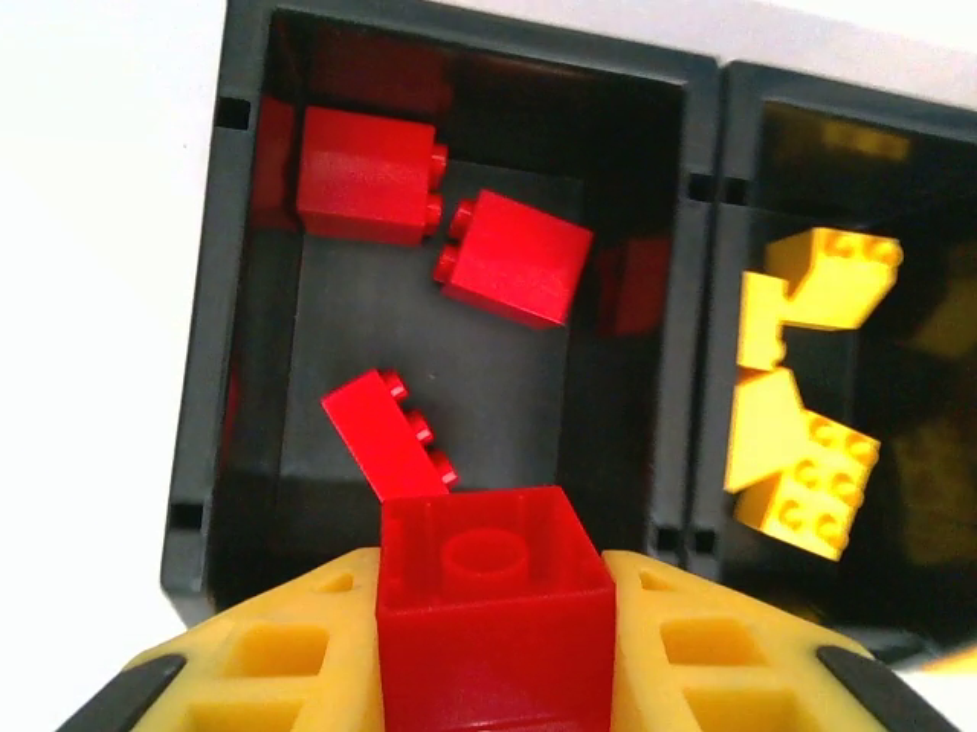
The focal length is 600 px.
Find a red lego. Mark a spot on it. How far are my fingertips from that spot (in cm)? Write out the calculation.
Where the fingertips would meet: at (499, 588), depth ≈ 9.4 cm
Red lego: at (490, 609), depth ≈ 6.4 cm
Ahead = object depth − fingertip depth = 6.4 − 9.4 = -3.0 cm
Right of the fingertips ≈ -0.1 cm
Down from the fingertips ≈ -0.9 cm
Total distance = √(ahead² + right² + down²) = √((-3.0)² + (-0.1)² + (-0.9)²) = 3.1 cm
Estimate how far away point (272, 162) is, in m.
0.148
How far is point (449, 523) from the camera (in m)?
0.077
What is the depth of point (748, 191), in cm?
15.3
